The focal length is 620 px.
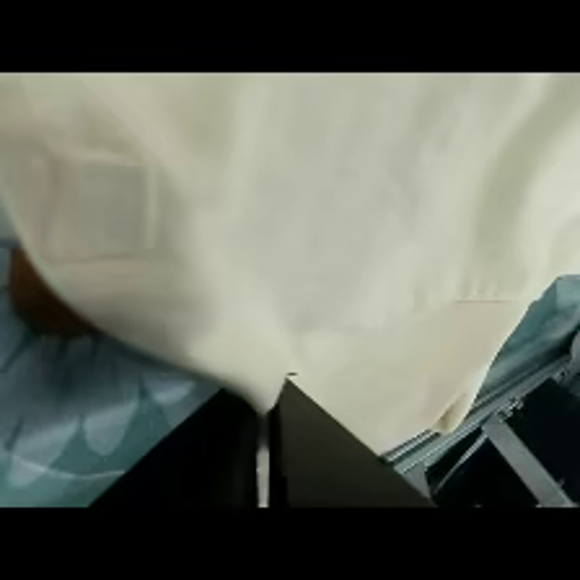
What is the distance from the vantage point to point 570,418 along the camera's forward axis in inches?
21.83

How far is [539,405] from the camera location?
1.843 feet

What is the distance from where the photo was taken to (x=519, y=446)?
526 mm

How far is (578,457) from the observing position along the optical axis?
52.5cm

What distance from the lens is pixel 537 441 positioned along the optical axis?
535mm

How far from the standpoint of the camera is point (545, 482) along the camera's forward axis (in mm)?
505
